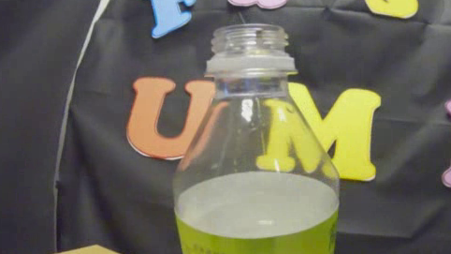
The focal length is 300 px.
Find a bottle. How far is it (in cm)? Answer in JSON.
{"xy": [258, 177], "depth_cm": 9.5}
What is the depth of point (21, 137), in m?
0.814
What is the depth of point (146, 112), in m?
0.932
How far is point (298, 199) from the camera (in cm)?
9.6
